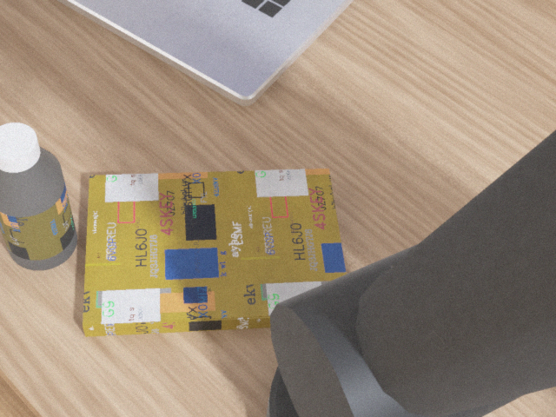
Q: Compare point (385, 201) with the bottle at pixel (29, 199): which one is closer to the camera?
A: bottle at pixel (29, 199)
Q: Compare point (10, 129) with point (101, 196): which one is closer to the camera?
A: point (10, 129)
Q: Depth of the book at pixel (205, 248) from the viewer? Report lengths in inches. Digits only.
A: 23.1
Q: please estimate depth for point (138, 335)
Report lengths in inches. Digits only.
A: 22.1
Q: Measure the book at pixel (205, 248) to the bottle at pixel (29, 199), straight line. Report lengths in inches. Digits only.
A: 5.2
